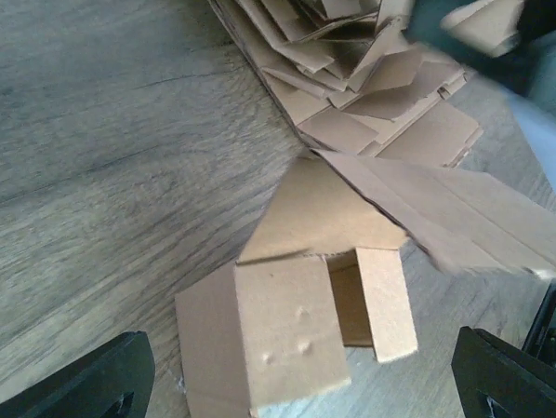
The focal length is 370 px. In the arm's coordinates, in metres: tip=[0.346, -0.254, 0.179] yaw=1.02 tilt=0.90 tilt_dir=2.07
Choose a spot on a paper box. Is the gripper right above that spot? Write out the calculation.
Paper box: pixel (314, 285)
Where the gripper would land: (164, 343)
Offset right in the picture ~ 0.036 m
Offset up in the picture ~ 0.026 m
Picture right, in the arm's axes = (cos(yaw), sin(yaw)) = (cos(1.02), sin(1.02)) = (0.523, 0.852)
Picture up, in the arm's axes = (-sin(yaw), cos(yaw)) = (-0.852, 0.523)
Move = offset right * picture right + offset up * picture up = 0.036 * (0.523, 0.852) + 0.026 * (-0.852, 0.523) = (-0.003, 0.044) m
Target = tip + move = (0.346, -0.254) + (-0.003, 0.044) = (0.343, -0.210) m
Length of the move = sqrt((-0.003)**2 + 0.044**2) = 0.044 m
Lined up (within 0.02 m)? 0.044 >= 0.02, so no
